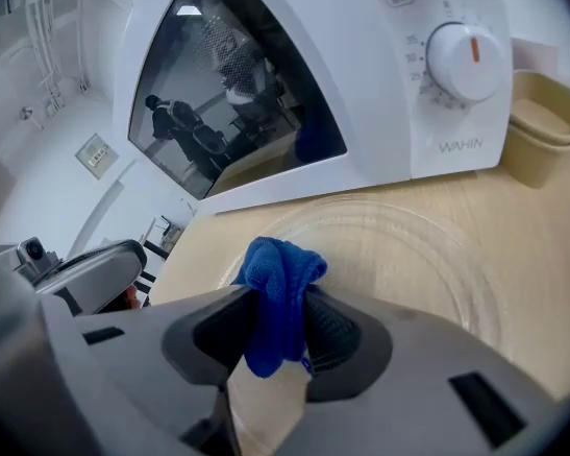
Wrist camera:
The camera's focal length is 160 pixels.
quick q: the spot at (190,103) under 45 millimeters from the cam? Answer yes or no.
no

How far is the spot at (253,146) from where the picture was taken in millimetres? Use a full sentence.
The camera sees the spot at (253,146) at a depth of 133 millimeters.

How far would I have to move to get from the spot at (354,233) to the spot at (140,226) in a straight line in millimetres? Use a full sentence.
A string stretched from the spot at (354,233) to the spot at (140,226) would measure 2781 millimeters.

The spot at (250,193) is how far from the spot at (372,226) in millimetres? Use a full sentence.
The estimated distance from the spot at (250,193) to the spot at (372,226) is 145 millimeters.

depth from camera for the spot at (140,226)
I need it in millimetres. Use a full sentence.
From the look of it, the spot at (140,226) is 1834 millimeters from the camera.

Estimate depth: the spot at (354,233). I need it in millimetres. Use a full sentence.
The camera's distance to the spot at (354,233) comes out to 131 millimeters.

